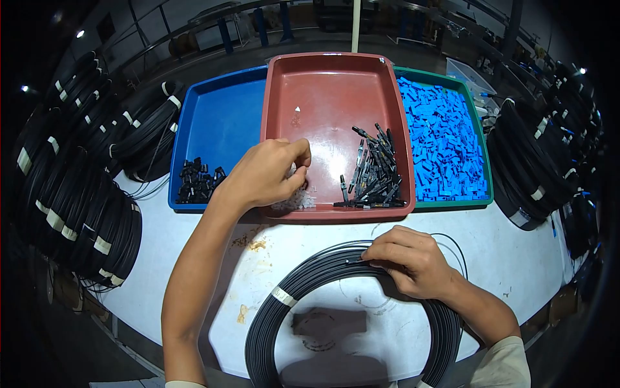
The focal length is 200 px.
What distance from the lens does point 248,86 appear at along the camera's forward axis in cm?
40.2

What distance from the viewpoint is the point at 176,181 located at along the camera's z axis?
36.9 centimetres

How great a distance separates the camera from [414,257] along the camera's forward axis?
7.21 inches

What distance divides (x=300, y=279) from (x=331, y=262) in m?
0.048

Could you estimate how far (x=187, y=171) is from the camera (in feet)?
1.276

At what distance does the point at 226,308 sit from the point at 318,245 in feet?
0.631

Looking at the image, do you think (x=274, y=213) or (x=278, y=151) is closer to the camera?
(x=278, y=151)

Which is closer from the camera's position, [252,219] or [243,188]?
[243,188]

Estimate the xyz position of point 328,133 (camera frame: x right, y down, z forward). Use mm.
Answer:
(41, -123, 377)

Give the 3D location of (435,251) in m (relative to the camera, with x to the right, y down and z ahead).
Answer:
(0.146, 0.063, 0.189)

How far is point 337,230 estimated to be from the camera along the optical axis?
1.101ft

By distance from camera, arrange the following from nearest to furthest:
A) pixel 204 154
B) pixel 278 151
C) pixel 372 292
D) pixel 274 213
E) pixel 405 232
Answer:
pixel 405 232 < pixel 278 151 < pixel 372 292 < pixel 274 213 < pixel 204 154

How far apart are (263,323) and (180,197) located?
313mm

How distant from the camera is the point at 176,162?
37.0 cm

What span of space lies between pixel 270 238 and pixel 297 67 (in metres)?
0.382

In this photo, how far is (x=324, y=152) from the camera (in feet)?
1.211

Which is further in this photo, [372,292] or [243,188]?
[372,292]

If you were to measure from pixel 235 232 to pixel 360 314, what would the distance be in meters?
0.256

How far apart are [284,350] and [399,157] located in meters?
0.385

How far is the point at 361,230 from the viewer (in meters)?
0.332

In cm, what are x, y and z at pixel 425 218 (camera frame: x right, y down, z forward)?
(22.3, 4.3, 32.9)

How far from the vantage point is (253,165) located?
23.5cm

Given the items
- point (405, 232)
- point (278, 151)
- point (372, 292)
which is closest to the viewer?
point (405, 232)
